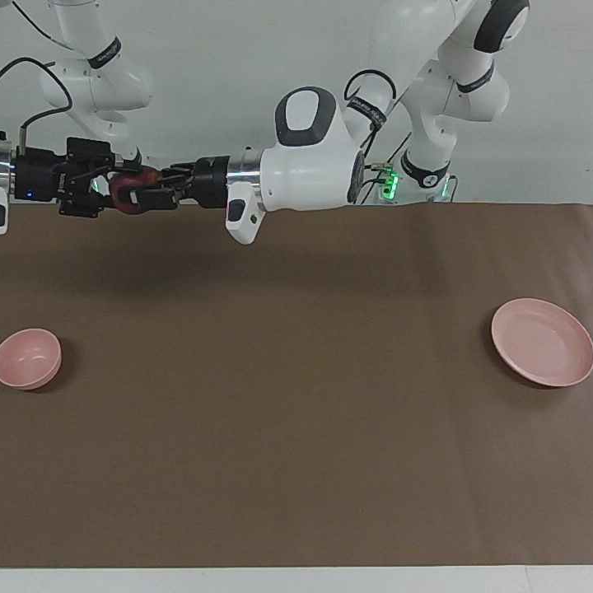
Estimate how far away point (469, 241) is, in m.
1.172
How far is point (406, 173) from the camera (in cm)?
132.7
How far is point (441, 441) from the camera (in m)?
0.898
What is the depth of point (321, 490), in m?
0.846
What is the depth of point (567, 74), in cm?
166.8
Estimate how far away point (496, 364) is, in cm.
98.6
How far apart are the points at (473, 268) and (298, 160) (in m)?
0.642
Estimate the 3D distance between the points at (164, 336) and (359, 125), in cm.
54.3
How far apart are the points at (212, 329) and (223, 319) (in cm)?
3.4
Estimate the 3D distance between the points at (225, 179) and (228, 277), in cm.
42.6
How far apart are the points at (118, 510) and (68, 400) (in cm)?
22.7
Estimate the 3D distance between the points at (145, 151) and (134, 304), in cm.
99.8
